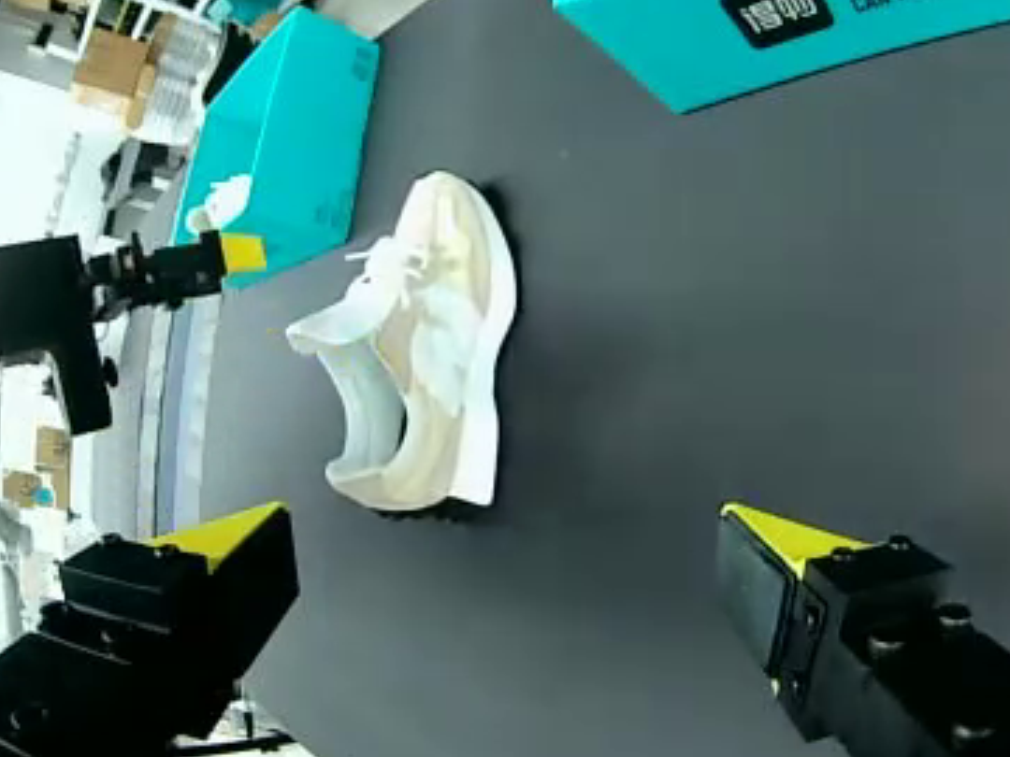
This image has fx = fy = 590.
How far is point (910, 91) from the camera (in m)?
0.279
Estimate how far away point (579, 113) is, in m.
0.469
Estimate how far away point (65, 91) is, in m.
3.709
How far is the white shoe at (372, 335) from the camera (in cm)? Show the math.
True span ≈ 15.7 cm
Endpoints: (291, 326), (497, 351)
Span in pixels = √((497 − 291)² + (351 − 326)²) = 208 px
Distance = focal length × true span ÷ span in pixels = 590 × 15.7 ÷ 208 = 44.5 cm
